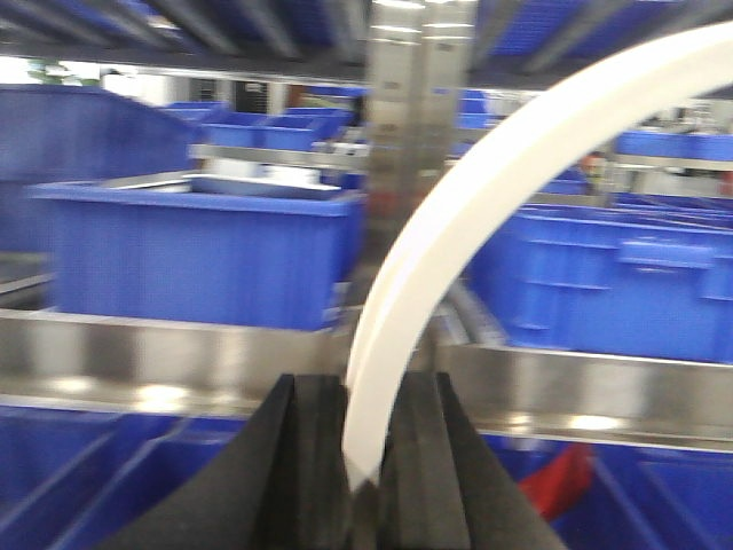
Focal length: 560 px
Query: Does the long white arc strip seen at x=458, y=218 sit beyond the 20 cm mark from the camera?
Result: no
Query: Now find how far the long white arc strip seen at x=458, y=218 is from the point at x=427, y=360. A rough figure will do.
Result: 56 cm
Query: The point at x=341, y=422 is how far from the camera? A rough figure will do.
Result: 10 cm
Query: How far into the scene is the point at x=251, y=238, counting from the camera? A rough figure will do.
Result: 64 cm
Query: Estimate the distance from the camera to the point at x=23, y=463. A rough figure will do.
Result: 100 cm
